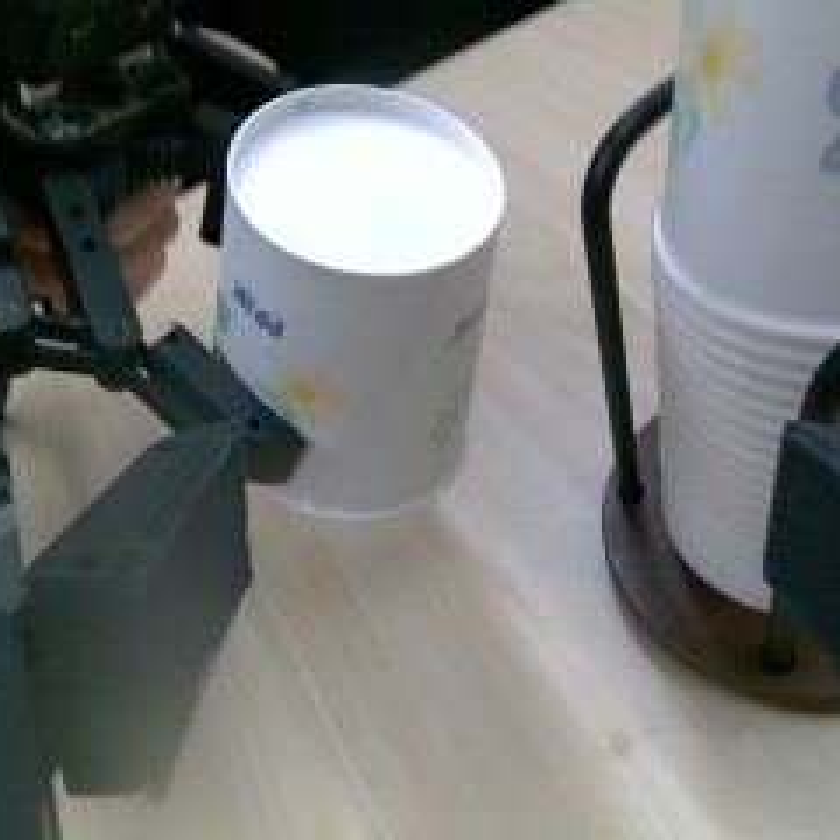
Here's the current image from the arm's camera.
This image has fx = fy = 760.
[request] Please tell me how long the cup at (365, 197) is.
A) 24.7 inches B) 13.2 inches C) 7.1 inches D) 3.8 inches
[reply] D
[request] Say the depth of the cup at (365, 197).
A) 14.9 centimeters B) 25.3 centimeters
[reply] A
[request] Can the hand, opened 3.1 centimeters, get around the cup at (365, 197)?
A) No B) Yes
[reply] A
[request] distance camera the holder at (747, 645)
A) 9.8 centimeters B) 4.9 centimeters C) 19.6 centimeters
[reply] C
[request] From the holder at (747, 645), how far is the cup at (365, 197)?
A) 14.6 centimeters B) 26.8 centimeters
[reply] A
